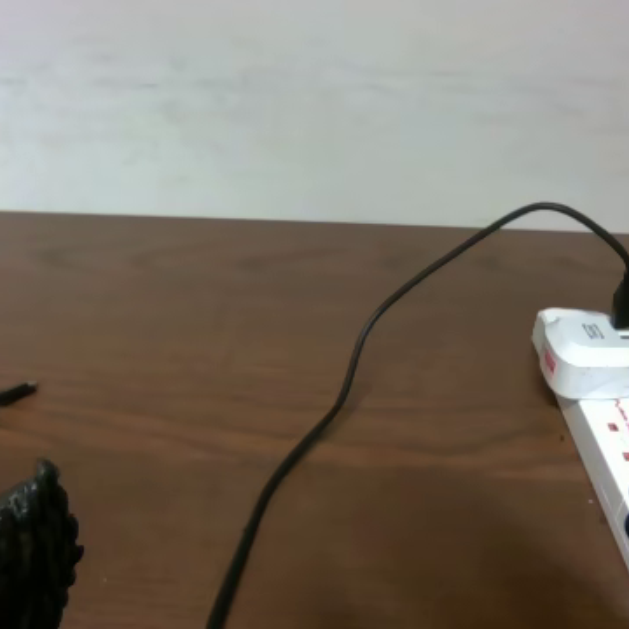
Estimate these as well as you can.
Looking at the gripper, is the white adapter seen at (607,366) off to its left or its right?
=> Right
How far does the arm still need to advance before the fingertips are even with the white adapter seen at (607,366)?
=> ~21.0 cm
